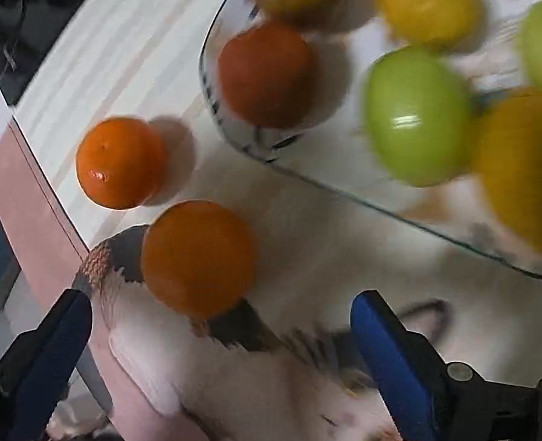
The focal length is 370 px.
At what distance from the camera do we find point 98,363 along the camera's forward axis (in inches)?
10.16

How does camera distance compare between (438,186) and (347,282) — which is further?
(347,282)

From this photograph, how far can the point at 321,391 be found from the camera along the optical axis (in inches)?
7.82

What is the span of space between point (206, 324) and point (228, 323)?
1.5 centimetres

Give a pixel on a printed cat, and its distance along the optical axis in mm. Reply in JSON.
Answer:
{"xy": [301, 394], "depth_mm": 202}

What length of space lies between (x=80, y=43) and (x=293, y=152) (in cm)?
27.2

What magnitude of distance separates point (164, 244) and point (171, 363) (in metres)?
0.098

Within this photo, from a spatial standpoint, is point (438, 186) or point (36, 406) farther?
point (438, 186)

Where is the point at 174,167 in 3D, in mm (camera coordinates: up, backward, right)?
(37, -251, -66)

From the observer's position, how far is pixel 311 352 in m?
0.204

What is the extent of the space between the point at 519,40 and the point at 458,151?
0.072 meters

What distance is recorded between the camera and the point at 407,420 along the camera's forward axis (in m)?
0.074

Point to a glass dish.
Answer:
(223,121)

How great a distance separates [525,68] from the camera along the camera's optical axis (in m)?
0.139

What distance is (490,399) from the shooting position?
0.065 metres

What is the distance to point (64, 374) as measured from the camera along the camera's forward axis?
0.083 meters

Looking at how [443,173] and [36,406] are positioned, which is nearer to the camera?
[36,406]

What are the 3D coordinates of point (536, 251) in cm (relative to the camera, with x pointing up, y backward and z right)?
(-1.7, -14.0, 12.3)

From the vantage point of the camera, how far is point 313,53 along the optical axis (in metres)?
0.176
